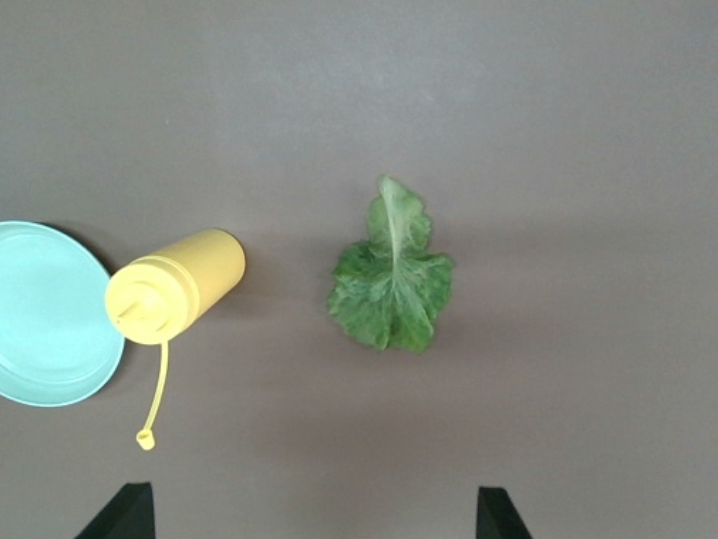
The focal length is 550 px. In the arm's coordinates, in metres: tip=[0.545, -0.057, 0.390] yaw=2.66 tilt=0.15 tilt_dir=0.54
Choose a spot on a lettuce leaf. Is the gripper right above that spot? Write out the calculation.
Lettuce leaf: pixel (390, 293)
Spot straight below the gripper: (372, 266)
Offset right in the image ~ 0.017 m
Offset up in the image ~ -0.026 m
Image right, in the arm's axes = (cos(yaw), sin(yaw)) = (cos(2.66), sin(2.66)) = (-0.886, 0.463)
Image up, in the arm's axes = (-sin(yaw), cos(yaw)) = (-0.463, -0.886)
Move = offset right * image right + offset up * image up = 0.017 * (-0.886, 0.463) + (-0.026) * (-0.463, -0.886) = (-0.003, 0.031) m
Goal = tip + move = (0.545, -0.057) + (-0.003, 0.031) = (0.542, -0.026) m
Length of the move = sqrt((-0.003)**2 + 0.031**2) = 0.031 m
Lined up (within 0.02 m)? 0.031 >= 0.02, so no
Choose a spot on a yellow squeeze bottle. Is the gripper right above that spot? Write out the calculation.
Yellow squeeze bottle: pixel (162, 290)
Spot straight below the gripper: (372, 266)
Offset right in the image ~ -0.144 m
Offset up in the image ~ 0.009 m, ignoring height (the point only appears below the landing spot because of the viewpoint)
Image right, in the arm's axes = (cos(yaw), sin(yaw)) = (cos(2.66), sin(2.66)) = (-0.886, 0.463)
Image up, in the arm's axes = (-sin(yaw), cos(yaw)) = (-0.463, -0.886)
Move = offset right * image right + offset up * image up = -0.144 * (-0.886, 0.463) + 0.009 * (-0.463, -0.886) = (0.123, -0.075) m
Goal = tip + move = (0.545, -0.057) + (0.123, -0.075) = (0.668, -0.132) m
Length of the move = sqrt(0.123**2 + (-0.075)**2) = 0.144 m
Lined up (within 0.02 m)? 0.144 >= 0.02, so no
